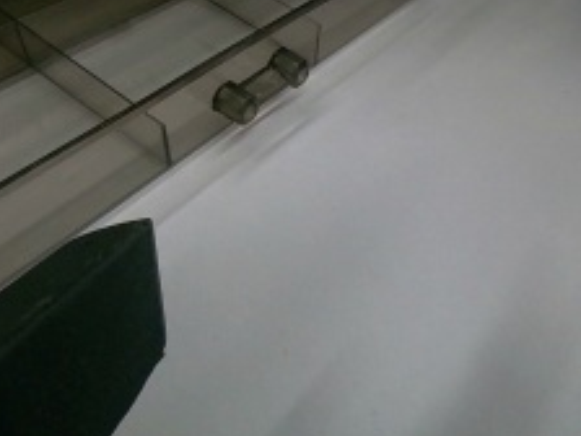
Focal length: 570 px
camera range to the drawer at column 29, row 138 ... 19.1 cm
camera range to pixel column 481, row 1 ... 25.6 cm
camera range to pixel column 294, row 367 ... 14.5 cm
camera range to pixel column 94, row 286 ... 7.1 cm
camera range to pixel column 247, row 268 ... 16.2 cm
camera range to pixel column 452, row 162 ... 19.0 cm
